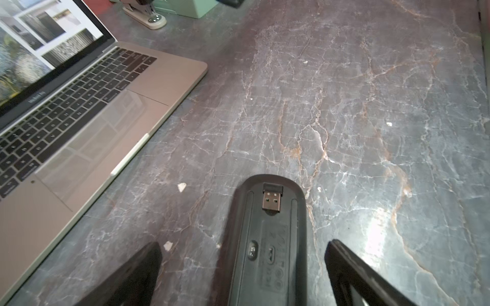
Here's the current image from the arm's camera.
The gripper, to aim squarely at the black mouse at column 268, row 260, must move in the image down.
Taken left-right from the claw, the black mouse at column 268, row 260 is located 15 mm right.
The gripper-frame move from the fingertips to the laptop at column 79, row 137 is 200 mm left, 8 mm up and 132 mm forward.
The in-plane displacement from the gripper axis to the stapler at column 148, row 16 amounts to 192 mm left and 160 mm up.
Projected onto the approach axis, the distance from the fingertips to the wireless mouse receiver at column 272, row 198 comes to 37 mm.
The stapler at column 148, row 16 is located 443 mm from the end effector's fingertips.
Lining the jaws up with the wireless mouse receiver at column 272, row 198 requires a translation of 21 mm right and 2 mm up.
